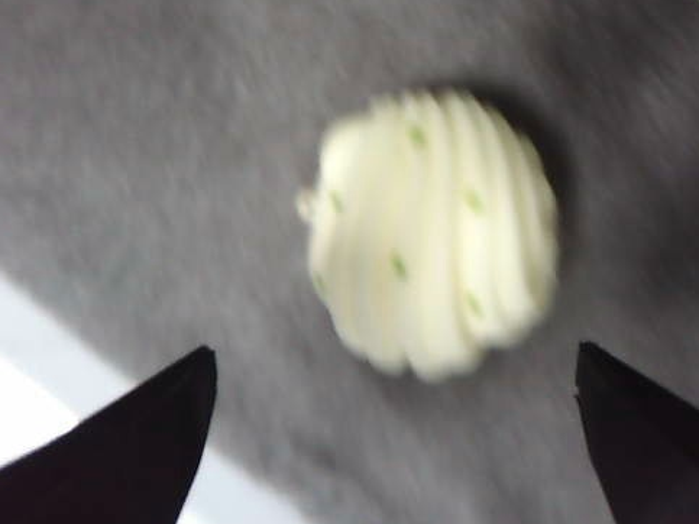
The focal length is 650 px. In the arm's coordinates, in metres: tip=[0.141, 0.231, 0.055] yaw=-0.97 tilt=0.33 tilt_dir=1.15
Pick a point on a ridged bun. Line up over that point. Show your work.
Ridged bun: pixel (433, 235)
Where the gripper would land: (407, 350)
Gap right in the picture ≈ 0.006 m
Gap up in the picture ≈ 0.024 m
Picture right, in the arm's axes = (cos(yaw), sin(yaw)) = (cos(-0.97), sin(-0.97)) = (0.565, -0.825)
Picture up, in the arm's axes = (-sin(yaw), cos(yaw)) = (0.825, 0.565)
Move = gap right × picture right + gap up × picture up = 0.006 × (0.565, -0.825) + 0.024 × (0.825, 0.565) = (0.023, 0.009) m
New position = tip + move = (0.141, 0.231) + (0.023, 0.009) = (0.164, 0.240) m
Distance to move = √(0.023² + 0.009²) = 0.025 m
Lined up to begin with (within 0.02 m)? 0.025 ≥ 0.02, so no
